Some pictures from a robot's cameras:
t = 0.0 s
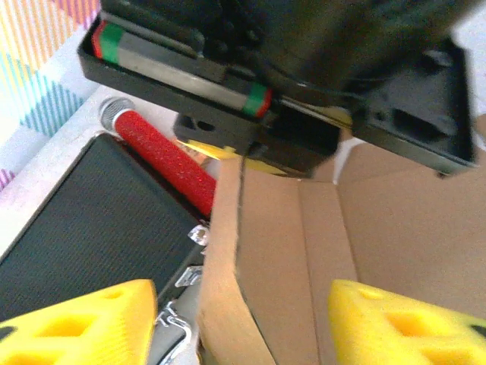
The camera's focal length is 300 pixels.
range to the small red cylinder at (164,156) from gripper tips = 29 cm
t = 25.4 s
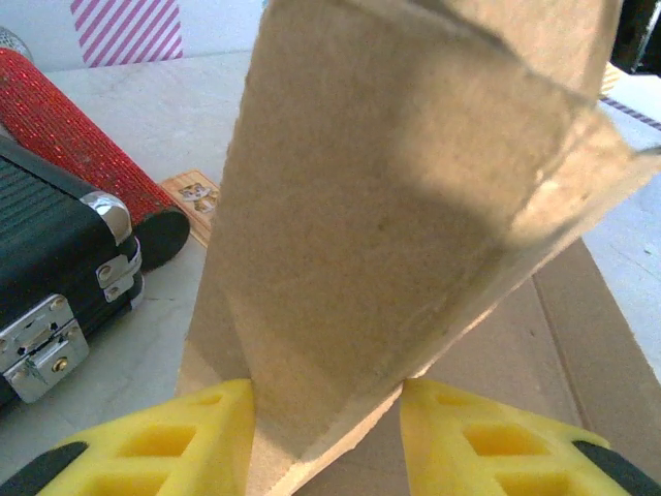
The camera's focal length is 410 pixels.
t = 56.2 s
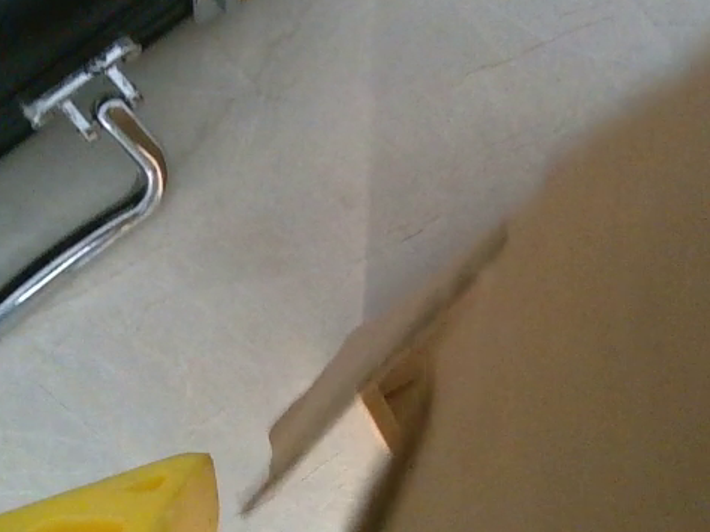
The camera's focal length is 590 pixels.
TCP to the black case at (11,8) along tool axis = 6 cm
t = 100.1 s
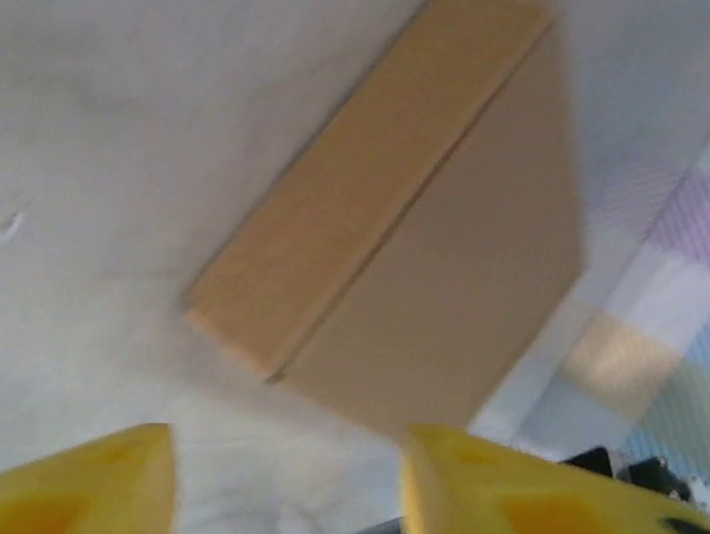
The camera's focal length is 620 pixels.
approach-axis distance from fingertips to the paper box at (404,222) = 9 cm
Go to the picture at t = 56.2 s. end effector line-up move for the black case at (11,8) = left by 7 cm and up by 7 cm
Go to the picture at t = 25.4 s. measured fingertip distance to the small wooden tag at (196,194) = 18 cm
